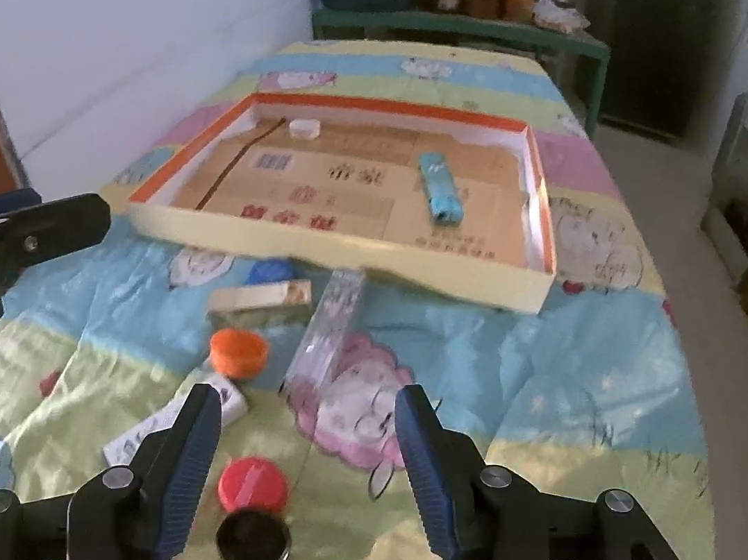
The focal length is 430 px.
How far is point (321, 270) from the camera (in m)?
0.27
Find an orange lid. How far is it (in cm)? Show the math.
Pixel: (239, 354)
Edges: (210, 354), (267, 354)
Size in the image = 267 - 210 = 57 px
Real size: about 3.0 cm
Depth = focal length * real size / size in the image = 430 * 3.0 / 57 = 22.6 cm
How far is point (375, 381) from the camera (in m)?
0.22
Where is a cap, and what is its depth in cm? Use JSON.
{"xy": [251, 482], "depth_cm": 17.1}
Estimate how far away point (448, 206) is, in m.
0.30
